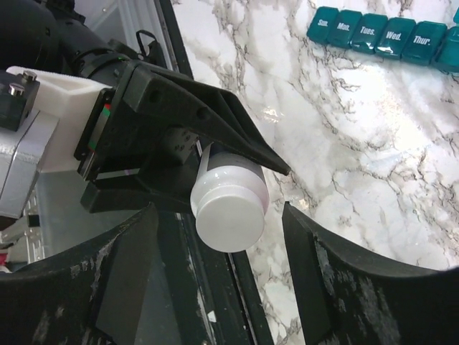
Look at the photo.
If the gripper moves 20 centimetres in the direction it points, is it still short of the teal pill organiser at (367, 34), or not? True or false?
True.
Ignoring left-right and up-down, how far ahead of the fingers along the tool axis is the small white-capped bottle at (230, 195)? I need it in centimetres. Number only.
0.7
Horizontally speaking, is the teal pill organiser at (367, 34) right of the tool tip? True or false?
True.
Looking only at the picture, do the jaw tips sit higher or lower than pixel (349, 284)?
Higher.
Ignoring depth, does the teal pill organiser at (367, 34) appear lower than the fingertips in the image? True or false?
False.
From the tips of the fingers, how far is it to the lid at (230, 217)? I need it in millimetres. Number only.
9
